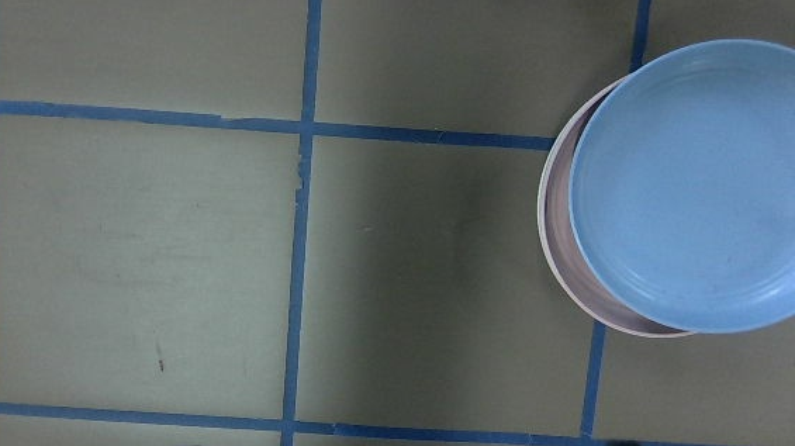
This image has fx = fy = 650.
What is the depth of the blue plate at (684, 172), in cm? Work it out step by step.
True size: about 19.9 cm
Edges: (682, 48), (682, 328)
Size in the image = 328 - 48 = 280 px
Depth = focal length * true size / size in the image = 650 * 19.9 / 280 = 46.2 cm
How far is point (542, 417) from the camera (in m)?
0.519
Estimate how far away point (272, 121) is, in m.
0.483
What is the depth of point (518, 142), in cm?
48.7
